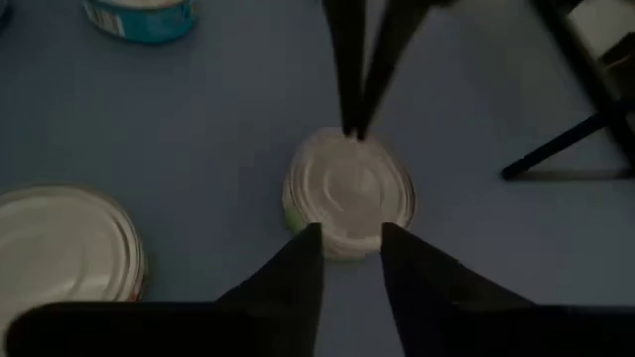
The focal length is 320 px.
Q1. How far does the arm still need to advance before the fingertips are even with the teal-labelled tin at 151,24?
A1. About 6.5 in, forward only.

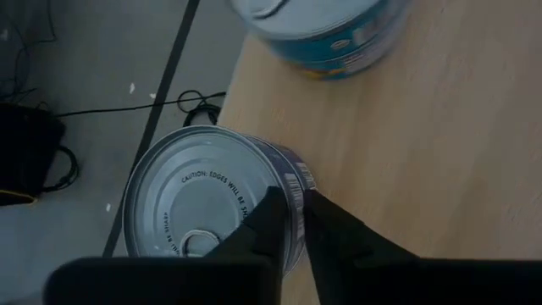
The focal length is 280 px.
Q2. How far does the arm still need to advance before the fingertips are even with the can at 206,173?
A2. About 0.3 in, forward only.

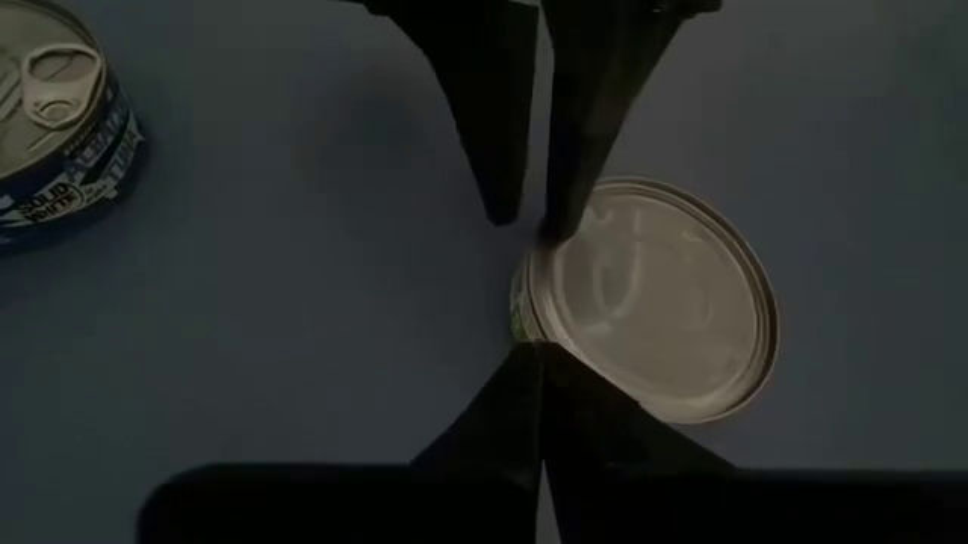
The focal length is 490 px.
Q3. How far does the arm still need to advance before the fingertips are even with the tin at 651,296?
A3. About 2.1 in, forward only.

